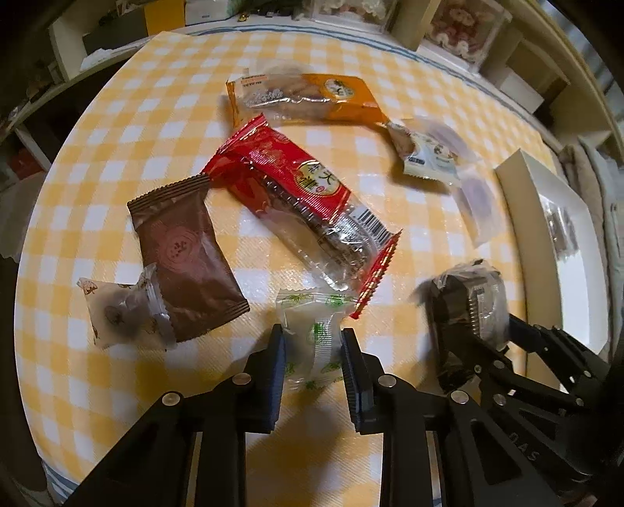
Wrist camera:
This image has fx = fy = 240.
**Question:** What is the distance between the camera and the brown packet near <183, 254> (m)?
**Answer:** 0.117 metres

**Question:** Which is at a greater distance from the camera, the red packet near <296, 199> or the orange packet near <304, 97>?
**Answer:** the orange packet

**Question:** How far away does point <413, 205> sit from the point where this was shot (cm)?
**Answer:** 17.1 centimetres

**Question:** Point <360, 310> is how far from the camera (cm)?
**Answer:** 13.7 centimetres

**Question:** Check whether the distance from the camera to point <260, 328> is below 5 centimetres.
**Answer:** no

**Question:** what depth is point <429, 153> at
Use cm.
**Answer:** 15.7 centimetres

